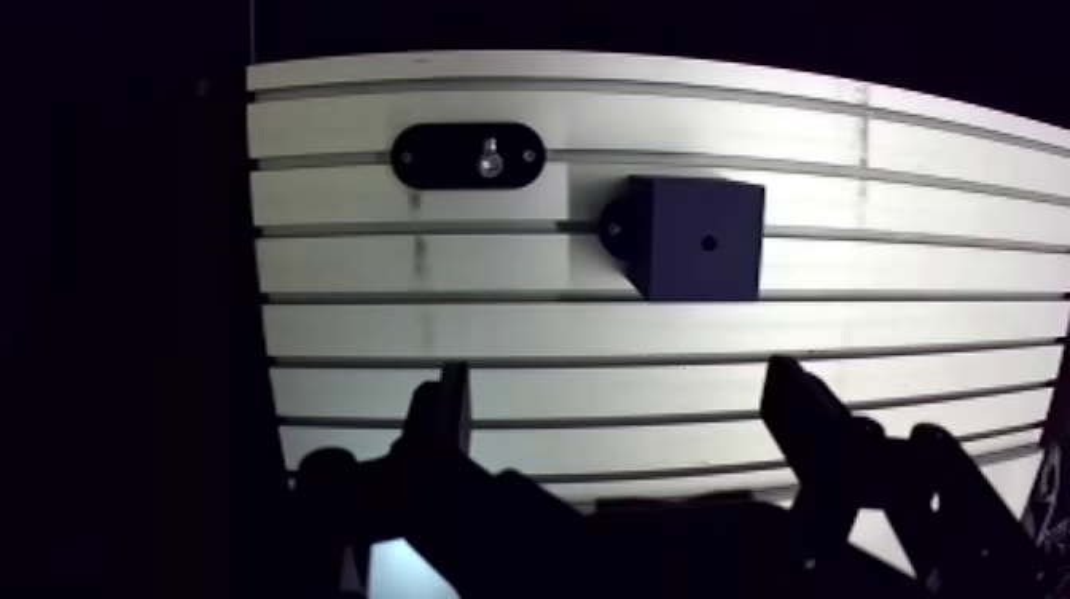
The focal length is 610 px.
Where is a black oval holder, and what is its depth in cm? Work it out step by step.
Location: (468, 156)
Edges: (389, 156), (545, 156)
Size in the image = 545 - 389 = 156 px
True size: about 10.5 cm
Depth = focal length * true size / size in the image = 610 * 10.5 / 156 = 41.1 cm
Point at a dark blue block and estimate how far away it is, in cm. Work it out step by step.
Location: (690, 239)
Edges: (677, 299), (681, 177)
Size in the image = sqrt((681 - 677)^2 + (299 - 177)^2) = 122 px
True size: about 7.5 cm
Depth = focal length * true size / size in the image = 610 * 7.5 / 122 = 37.5 cm
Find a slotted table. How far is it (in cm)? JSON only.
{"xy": [478, 335], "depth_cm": 44.5}
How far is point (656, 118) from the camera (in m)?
0.41
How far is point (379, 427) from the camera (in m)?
0.46
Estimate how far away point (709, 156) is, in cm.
42.0
